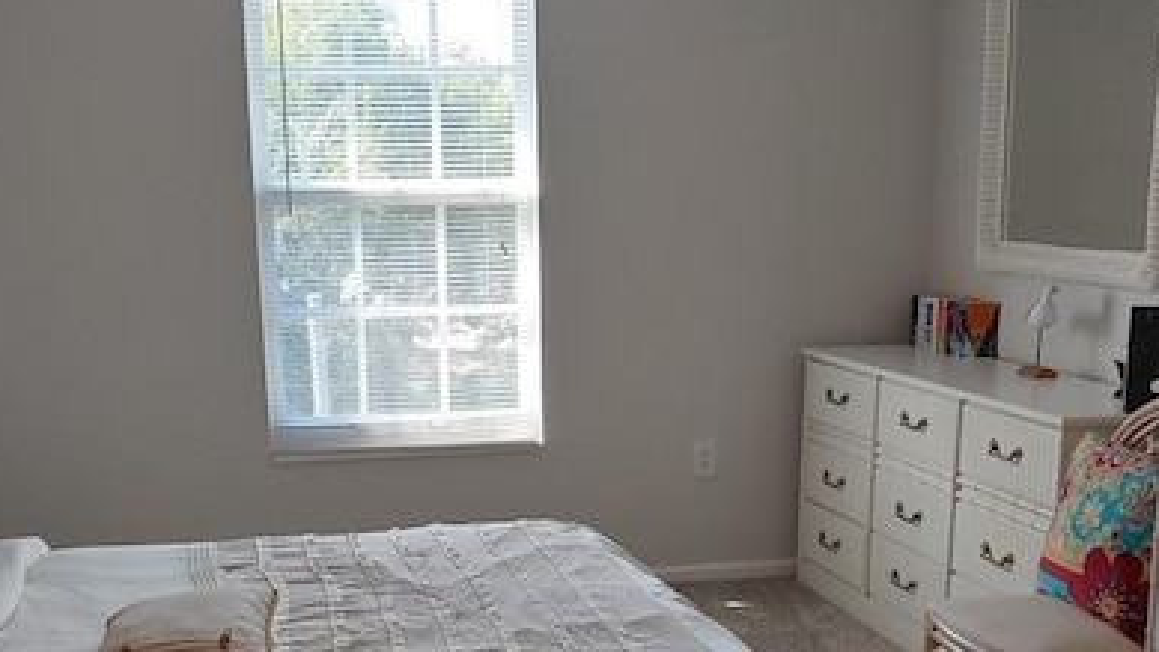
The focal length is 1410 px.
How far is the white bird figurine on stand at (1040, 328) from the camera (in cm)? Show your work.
Endpoints: (1048, 284), (1045, 380)
Real size ~ 26.3 cm
Size in the image = sqrt((1048 - 1045)**2 + (380 - 284)**2) = 96 px
Distance from the camera = focal length * real size / size in the image = 1410 * 26.3 / 96 = 386.3 cm
